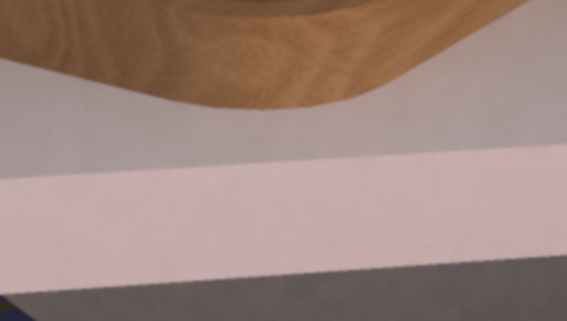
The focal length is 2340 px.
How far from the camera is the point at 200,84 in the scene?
0.250 m

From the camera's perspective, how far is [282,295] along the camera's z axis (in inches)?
19.87

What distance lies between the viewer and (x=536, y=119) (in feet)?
0.819

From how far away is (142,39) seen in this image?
9.91 inches

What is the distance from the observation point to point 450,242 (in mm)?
245

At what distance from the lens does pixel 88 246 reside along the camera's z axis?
9.30 inches
